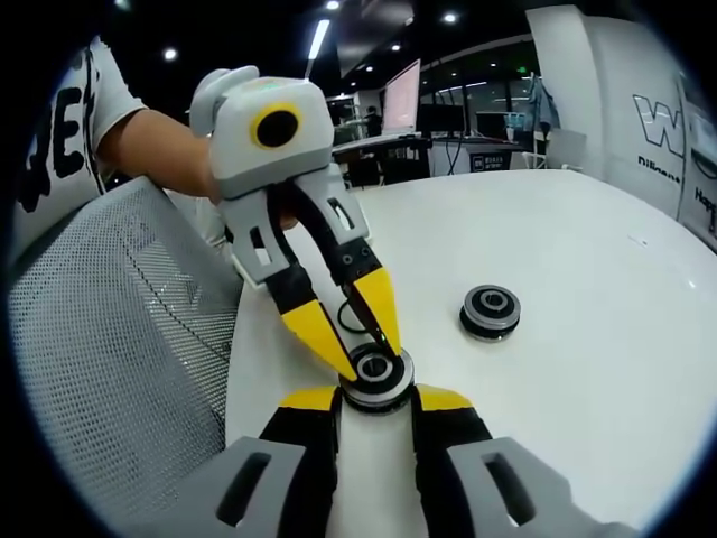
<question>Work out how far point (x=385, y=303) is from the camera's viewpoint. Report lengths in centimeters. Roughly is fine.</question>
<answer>I'd estimate 13 centimeters.</answer>
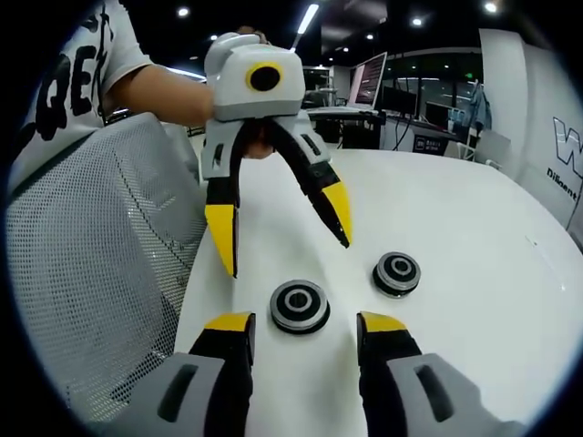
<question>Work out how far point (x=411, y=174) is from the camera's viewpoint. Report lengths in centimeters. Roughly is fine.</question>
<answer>I'd estimate 37 centimeters.</answer>
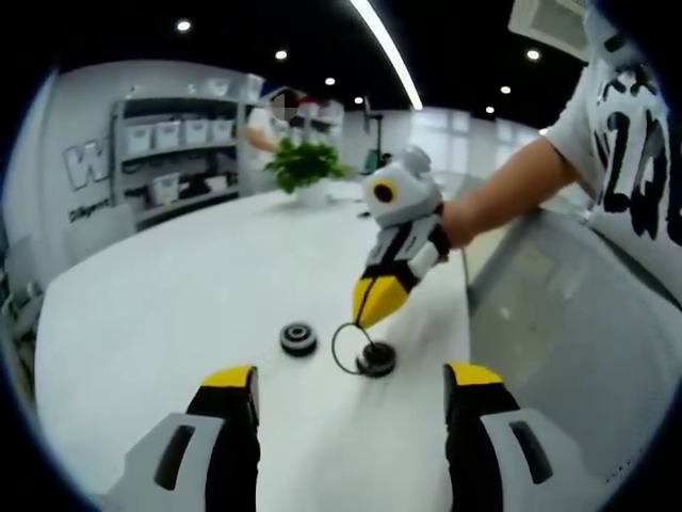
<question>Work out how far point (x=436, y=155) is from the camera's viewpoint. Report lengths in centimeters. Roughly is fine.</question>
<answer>I'd estimate 448 centimeters.</answer>
